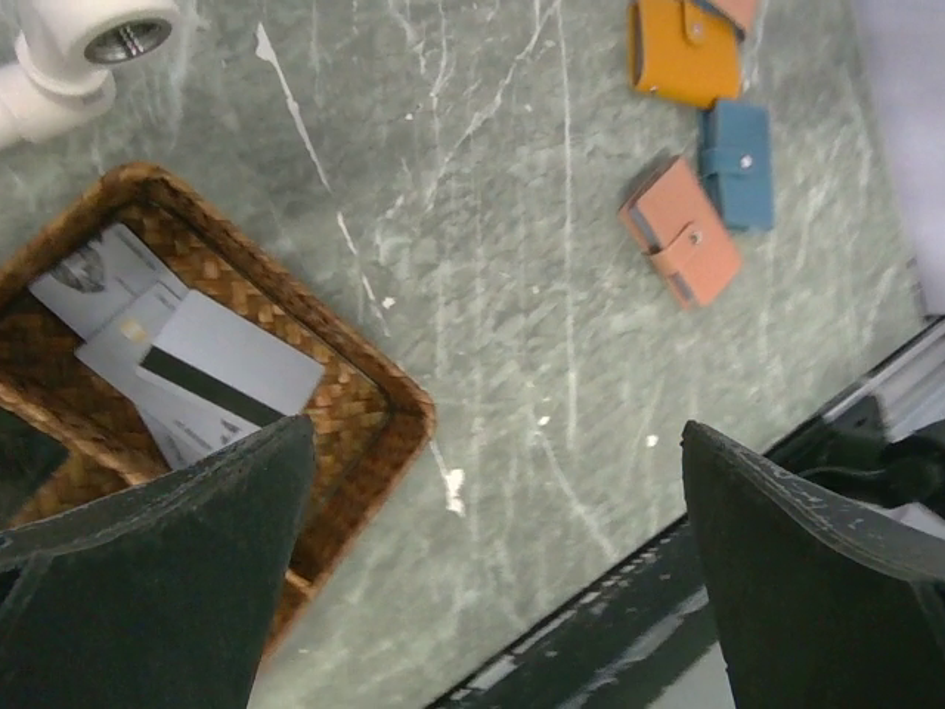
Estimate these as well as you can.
What would the snap-strap wallet at (668, 214) measure tip to tip? Round it. Tell me briefly. Answer: 11 cm or so.
How far into the scene is the snap-strap wallet at (668, 214), counting from the camera? Round it. Answer in a sentence. Answer: I'd estimate 49 cm.
